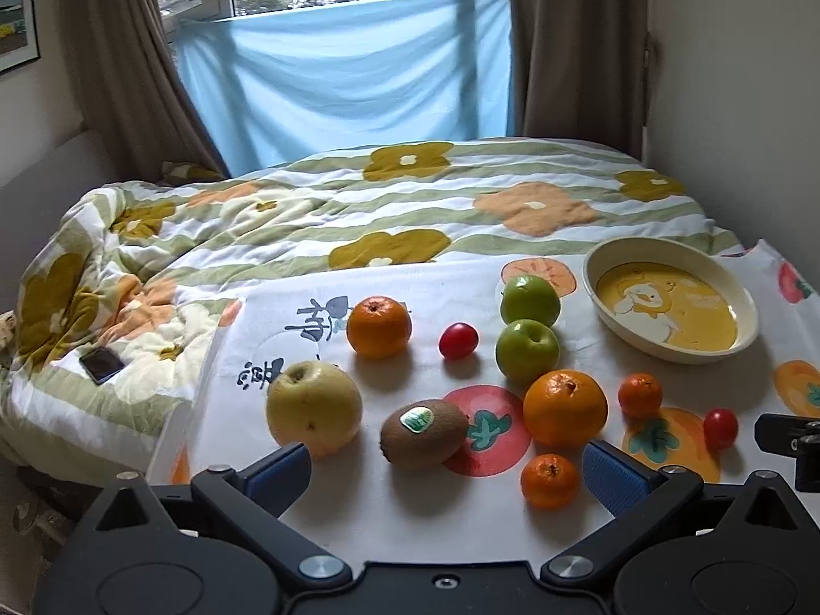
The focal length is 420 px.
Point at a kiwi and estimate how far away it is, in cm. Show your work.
Location: (423, 433)
Opposite edges: (379, 445), (468, 423)
Span in pixels = sqrt((468 - 379)^2 + (445 - 423)^2) = 92 px
Physical span: about 6.4 cm
Depth = focal length * physical span / span in pixels = 420 * 6.4 / 92 = 29.2 cm
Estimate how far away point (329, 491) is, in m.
0.29
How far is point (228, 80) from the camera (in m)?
1.25
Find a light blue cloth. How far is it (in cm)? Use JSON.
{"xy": [282, 87], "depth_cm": 132.7}
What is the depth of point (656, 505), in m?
0.08
